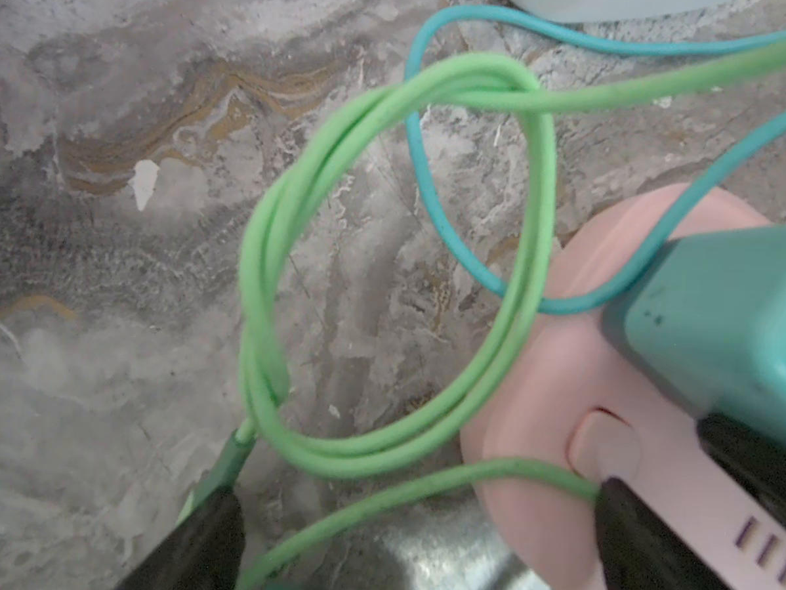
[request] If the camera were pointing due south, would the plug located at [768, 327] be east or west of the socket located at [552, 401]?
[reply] west
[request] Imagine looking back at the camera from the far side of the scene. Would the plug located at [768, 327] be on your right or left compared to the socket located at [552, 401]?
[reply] left
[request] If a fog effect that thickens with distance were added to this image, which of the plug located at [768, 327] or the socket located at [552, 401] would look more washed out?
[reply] the socket
